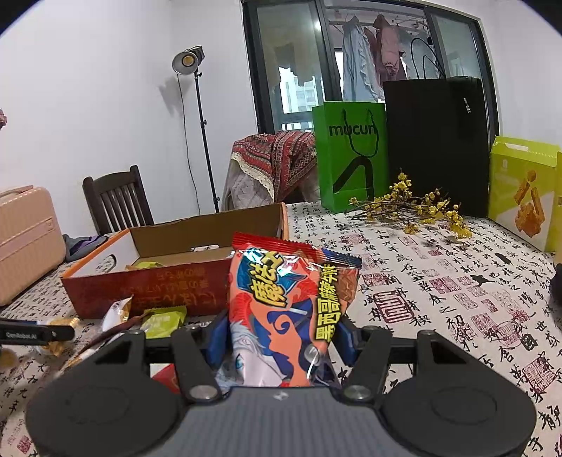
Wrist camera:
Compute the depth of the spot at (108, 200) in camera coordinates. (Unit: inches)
37.3 inches

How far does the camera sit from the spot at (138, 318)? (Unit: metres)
0.270 metres

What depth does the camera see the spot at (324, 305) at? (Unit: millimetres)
118 millimetres

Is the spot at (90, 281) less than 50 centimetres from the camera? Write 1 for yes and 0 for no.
1

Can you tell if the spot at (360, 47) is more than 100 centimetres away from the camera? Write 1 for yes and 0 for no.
1

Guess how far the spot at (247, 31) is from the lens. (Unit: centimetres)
153.6 centimetres

